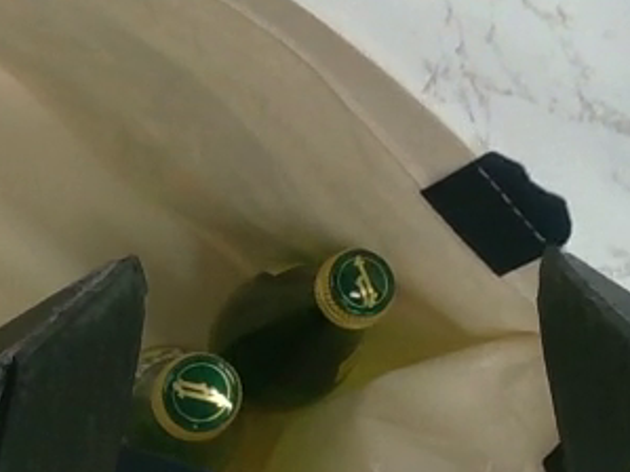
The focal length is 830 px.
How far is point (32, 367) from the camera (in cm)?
9.6
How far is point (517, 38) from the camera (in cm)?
59.7
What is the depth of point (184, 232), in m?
0.462
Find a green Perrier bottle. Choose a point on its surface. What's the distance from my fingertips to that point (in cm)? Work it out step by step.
Where the fingertips would meet: pixel (337, 277), depth ≈ 14.9 cm
Green Perrier bottle: pixel (289, 329), depth ≈ 34.2 cm
Forward = object depth - fingertip depth = 34.2 - 14.9 = 19.3 cm
Right of the fingertips ≈ -2.2 cm
Down from the fingertips ≈ 4.6 cm
Total distance = √(forward² + right² + down²) = √(19.3² + (-2.2)² + 4.6²) = 20.0 cm
